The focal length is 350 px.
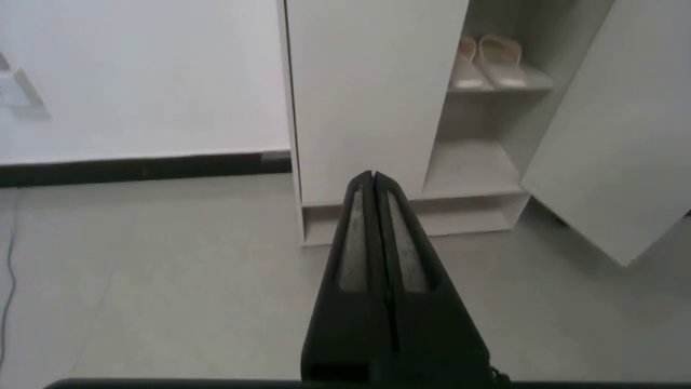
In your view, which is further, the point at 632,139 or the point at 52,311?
the point at 52,311

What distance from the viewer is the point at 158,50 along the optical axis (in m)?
0.767

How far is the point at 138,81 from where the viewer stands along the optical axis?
0.807 m

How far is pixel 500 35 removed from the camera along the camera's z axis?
84.2 centimetres

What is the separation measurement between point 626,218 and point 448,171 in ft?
1.154

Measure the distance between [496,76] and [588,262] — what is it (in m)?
0.525

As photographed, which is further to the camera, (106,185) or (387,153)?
(106,185)

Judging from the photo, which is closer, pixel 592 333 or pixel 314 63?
pixel 314 63

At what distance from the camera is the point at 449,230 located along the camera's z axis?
875mm

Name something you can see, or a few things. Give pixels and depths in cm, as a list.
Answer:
- white slippers (491,59): 74.5 cm

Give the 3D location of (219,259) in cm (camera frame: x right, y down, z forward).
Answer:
(-29.4, 14.4, 82.5)

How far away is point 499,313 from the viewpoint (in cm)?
76.1

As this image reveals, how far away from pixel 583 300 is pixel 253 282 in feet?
2.423

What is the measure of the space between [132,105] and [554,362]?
3.546 feet

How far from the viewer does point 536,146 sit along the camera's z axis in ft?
2.524

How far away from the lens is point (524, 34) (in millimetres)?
799

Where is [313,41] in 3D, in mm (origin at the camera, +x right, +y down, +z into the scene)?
(-46, -221, 504)

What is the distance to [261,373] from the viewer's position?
2.173 feet
